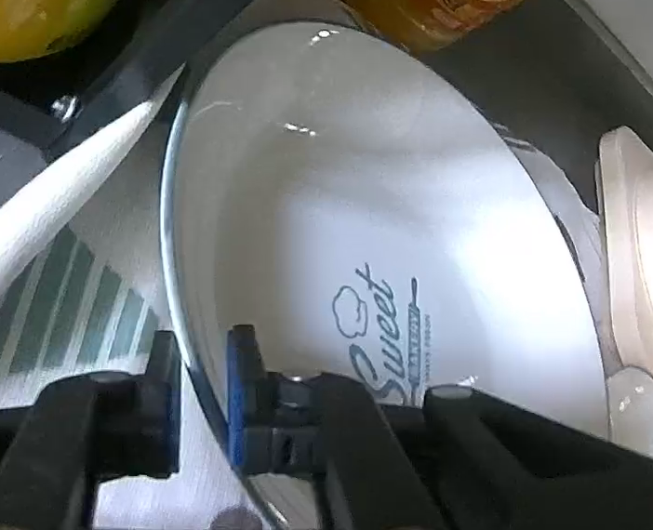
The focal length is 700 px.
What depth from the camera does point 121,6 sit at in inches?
6.84

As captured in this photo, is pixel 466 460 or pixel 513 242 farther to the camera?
pixel 513 242

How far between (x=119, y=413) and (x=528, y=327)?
19.7cm

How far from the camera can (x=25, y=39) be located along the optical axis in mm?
155

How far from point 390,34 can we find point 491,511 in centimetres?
26.4

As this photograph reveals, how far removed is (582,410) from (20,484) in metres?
0.225

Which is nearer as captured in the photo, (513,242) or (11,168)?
(11,168)

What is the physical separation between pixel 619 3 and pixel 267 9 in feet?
0.817

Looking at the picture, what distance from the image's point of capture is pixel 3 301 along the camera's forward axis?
0.575 ft

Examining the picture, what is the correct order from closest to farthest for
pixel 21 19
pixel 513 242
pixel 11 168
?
pixel 21 19 < pixel 11 168 < pixel 513 242

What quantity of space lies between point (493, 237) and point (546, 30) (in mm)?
177

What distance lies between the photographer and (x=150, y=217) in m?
0.209

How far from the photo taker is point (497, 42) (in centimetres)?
36.6

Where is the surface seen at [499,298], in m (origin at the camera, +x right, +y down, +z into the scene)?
(0.068, 0.014, 0.269)

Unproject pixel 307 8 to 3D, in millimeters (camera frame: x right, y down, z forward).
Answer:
(-6, -105, 275)

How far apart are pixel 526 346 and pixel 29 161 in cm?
19.2

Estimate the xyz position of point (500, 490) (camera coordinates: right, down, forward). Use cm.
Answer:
(2.0, 2.6, 7.5)

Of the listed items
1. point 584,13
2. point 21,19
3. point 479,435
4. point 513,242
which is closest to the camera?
point 479,435

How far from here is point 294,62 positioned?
8.72 inches

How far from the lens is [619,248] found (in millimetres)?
395

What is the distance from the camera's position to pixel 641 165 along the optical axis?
430 mm

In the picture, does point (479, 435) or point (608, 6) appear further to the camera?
point (608, 6)

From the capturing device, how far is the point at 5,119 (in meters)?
0.179
